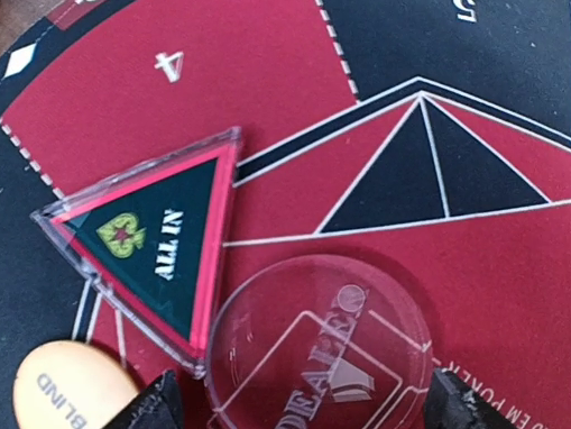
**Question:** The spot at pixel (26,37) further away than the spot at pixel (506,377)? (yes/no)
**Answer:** yes

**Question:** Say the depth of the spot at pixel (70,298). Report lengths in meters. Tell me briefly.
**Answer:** 0.103m from the camera.

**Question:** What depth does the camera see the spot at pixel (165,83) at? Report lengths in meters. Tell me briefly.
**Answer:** The spot at pixel (165,83) sits about 0.115m away.

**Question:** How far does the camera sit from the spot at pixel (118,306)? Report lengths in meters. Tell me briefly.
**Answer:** It's 0.102m away.

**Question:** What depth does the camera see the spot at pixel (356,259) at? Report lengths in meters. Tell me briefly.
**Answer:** The spot at pixel (356,259) sits about 0.105m away.

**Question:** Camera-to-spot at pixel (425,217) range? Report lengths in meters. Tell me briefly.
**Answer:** Roughly 0.108m from the viewpoint.

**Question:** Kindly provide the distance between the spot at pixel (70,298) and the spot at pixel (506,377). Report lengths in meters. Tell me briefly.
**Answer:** Just about 0.138m.

